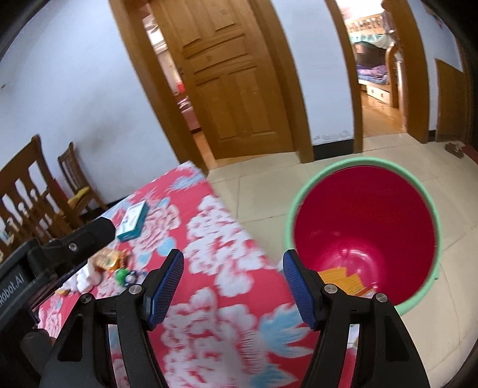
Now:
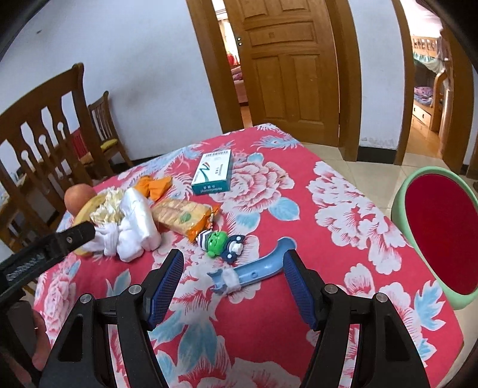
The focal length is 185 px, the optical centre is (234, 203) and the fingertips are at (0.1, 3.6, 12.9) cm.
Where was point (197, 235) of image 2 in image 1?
[113, 272]
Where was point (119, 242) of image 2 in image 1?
[77, 281]
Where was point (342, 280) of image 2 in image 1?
[188, 300]
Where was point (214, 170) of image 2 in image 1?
[130, 222]
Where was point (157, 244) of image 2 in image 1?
[99, 280]
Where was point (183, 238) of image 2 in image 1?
[112, 275]
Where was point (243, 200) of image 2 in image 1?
[145, 243]
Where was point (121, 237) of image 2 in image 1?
[78, 278]
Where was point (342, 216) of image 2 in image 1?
[205, 246]
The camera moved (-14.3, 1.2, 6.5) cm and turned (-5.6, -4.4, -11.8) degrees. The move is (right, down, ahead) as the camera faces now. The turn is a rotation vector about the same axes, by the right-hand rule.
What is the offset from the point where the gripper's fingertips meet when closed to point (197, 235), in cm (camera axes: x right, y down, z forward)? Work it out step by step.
In image 1: (113, 272)
Lens distortion: too large to triangulate
Estimated depth ≈ 18.1 cm
Right of the camera = (x − centre x) × depth ÷ focal length = (197 − 234) × 18.1 ÷ 185 = -3.6 cm
Down from the camera = (y − centre y) × depth ÷ focal length = (235 − 203) × 18.1 ÷ 185 = 3.1 cm
Offset = (right, down, depth) − fingertips = (-3.6, 3.1, 18.1) − (0.1, 3.6, 12.9) = (-3.7, -0.5, 5.2) cm
Between the fingers? no
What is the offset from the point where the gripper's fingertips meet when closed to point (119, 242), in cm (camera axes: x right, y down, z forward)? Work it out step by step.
In image 1: (77, 281)
Lens distortion: too large to triangulate
Estimated depth ≈ 17.4 cm
Right of the camera ≈ -12.9 cm
Down from the camera ≈ 4.3 cm
Offset = (right, down, depth) − fingertips = (-12.9, 4.3, 17.4) − (0.1, 3.6, 12.9) = (-13.0, 0.7, 4.5) cm
Between the fingers? no
